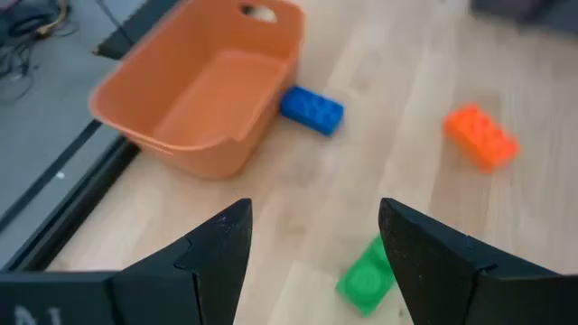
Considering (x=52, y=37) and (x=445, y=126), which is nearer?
(x=445, y=126)

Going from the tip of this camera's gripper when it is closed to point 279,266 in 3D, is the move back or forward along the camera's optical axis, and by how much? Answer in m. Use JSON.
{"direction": "forward", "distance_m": 0.139}

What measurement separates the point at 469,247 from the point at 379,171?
22.2cm

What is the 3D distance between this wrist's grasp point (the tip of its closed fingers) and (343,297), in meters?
0.152

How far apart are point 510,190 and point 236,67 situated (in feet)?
1.077

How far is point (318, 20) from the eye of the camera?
0.415 m

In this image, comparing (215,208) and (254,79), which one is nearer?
(215,208)

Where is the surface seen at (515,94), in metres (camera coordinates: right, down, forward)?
(0.245, -0.078, 0.317)

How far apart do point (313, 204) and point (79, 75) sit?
211.0 cm

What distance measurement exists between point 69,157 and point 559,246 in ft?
6.032

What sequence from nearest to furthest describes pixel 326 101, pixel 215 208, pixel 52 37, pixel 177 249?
pixel 177 249 → pixel 215 208 → pixel 326 101 → pixel 52 37

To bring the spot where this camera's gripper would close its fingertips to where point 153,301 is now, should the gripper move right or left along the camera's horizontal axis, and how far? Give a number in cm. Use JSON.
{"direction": "left", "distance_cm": 3.1}

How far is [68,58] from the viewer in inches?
74.52

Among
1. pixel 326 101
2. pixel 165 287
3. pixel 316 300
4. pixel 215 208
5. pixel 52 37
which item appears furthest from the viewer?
pixel 52 37

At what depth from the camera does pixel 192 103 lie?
352 millimetres

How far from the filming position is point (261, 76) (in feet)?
1.195

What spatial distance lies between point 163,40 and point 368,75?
9.19 inches

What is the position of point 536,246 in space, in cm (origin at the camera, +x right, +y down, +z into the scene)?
(20.1, 6.6, 23.7)

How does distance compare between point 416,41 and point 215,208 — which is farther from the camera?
point 416,41

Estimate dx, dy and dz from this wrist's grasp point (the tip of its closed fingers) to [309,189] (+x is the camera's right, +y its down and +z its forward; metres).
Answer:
(0.007, 0.004, 0.173)

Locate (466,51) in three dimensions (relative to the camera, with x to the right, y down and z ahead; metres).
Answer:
(0.215, -0.140, 0.356)

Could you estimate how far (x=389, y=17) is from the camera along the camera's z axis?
0.403m

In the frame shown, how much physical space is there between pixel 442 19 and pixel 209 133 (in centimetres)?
34.2

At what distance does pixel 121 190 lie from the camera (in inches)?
11.90

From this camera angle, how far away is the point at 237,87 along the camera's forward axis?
359 millimetres

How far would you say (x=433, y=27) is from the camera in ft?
1.260

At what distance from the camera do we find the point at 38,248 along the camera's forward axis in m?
0.262
